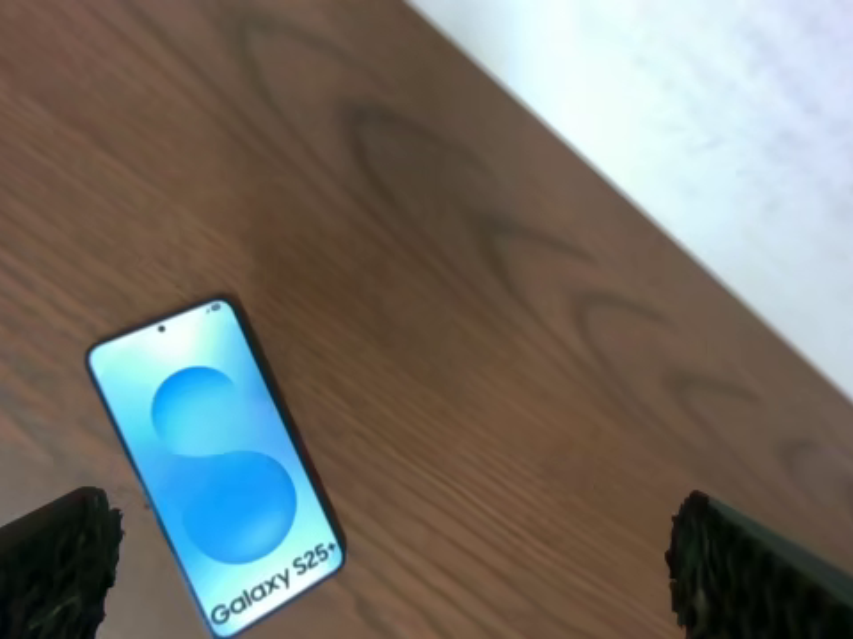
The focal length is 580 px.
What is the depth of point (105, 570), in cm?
9.4
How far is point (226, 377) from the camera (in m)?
0.295
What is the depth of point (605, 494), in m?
0.399
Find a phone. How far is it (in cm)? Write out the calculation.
Location: (183, 375)
Edge pixels: (157, 322), (285, 601)
Size in the image = √((285 − 157)² + (601 − 322)²) = 307 px
Physical size ≈ 15.6 cm
Depth = focal length × physical size / size in the image = 580 × 15.6 / 307 = 29.5 cm
